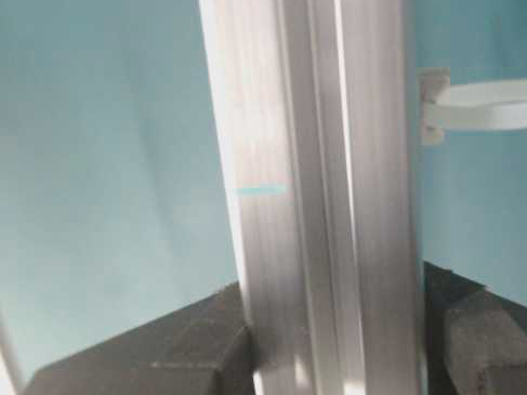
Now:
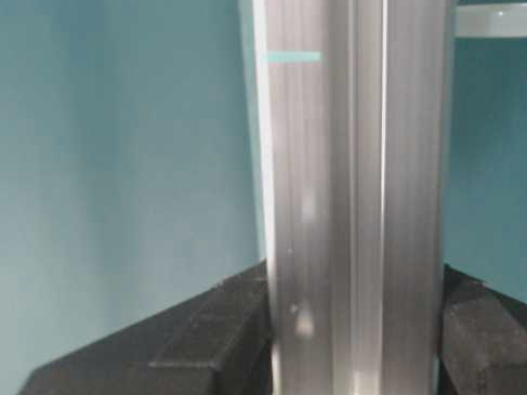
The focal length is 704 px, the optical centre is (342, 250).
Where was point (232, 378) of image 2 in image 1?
on the gripper
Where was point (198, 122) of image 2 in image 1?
hidden
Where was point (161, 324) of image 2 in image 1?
on the gripper
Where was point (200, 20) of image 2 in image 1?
hidden
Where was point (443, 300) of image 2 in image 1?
on the gripper
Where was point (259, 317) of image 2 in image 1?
on the gripper
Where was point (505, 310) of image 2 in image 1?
on the gripper
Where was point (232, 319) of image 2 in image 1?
on the gripper
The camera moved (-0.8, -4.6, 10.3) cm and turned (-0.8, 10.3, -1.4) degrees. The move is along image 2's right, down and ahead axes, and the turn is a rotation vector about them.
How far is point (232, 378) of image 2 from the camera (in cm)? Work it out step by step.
Match in image 1: it moves with the camera, so can't triangulate
Estimated depth ≈ 10.1 cm
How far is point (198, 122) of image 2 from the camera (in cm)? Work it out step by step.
Match in image 1: hidden, so can't triangulate
Estimated depth ≈ 28.3 cm
